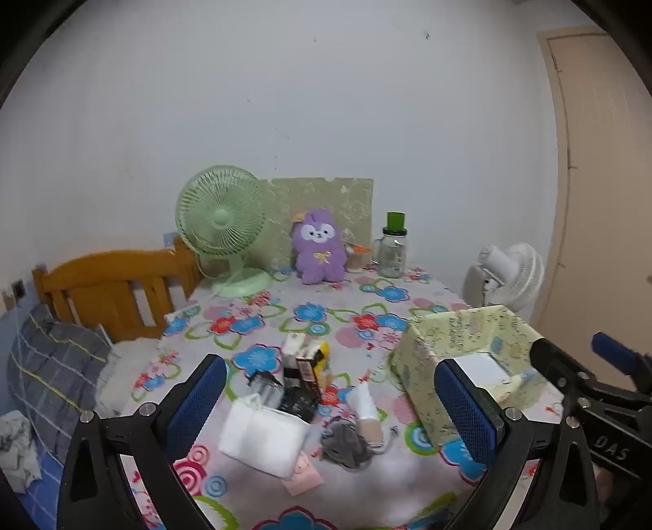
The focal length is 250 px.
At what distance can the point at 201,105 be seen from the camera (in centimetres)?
54.1

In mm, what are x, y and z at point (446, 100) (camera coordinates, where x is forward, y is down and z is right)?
(649, -666, 425)

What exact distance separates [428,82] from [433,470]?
1.03 metres

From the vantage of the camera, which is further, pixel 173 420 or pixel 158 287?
pixel 158 287

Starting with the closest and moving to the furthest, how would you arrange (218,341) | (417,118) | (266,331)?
(218,341) → (266,331) → (417,118)

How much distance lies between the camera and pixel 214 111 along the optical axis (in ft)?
1.84

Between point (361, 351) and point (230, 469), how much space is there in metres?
0.28

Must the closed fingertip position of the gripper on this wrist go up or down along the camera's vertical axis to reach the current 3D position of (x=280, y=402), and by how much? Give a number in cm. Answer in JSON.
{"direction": "down", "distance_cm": 10.6}

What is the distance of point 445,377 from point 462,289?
1.01m

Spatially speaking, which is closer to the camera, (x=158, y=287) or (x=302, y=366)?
(x=302, y=366)

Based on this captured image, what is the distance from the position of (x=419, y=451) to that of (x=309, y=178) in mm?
717

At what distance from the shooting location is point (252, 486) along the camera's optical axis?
0.19m

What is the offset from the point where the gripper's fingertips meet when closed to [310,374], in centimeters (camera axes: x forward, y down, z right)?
(16.7, 7.5, -2.2)

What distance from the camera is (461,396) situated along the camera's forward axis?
81 millimetres

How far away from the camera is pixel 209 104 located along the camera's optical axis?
0.55 meters

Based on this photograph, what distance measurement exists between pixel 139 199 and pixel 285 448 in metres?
0.82

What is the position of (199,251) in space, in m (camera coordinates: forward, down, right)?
(0.520, -0.078, -0.300)

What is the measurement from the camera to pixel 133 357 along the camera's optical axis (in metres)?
0.48

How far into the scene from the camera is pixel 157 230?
2.167ft

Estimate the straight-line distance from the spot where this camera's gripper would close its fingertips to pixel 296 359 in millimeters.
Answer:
180

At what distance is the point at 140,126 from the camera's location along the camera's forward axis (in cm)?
51.0

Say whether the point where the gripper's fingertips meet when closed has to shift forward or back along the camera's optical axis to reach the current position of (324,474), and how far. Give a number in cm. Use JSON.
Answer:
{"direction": "forward", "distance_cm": 8.5}

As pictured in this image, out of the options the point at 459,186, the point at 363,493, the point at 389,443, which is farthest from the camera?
the point at 459,186

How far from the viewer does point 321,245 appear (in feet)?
2.20

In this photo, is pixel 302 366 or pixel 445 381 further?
pixel 302 366

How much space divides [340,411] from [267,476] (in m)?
0.13

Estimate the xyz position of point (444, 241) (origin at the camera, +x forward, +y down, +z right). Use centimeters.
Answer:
(86.2, -16.6, 43.4)
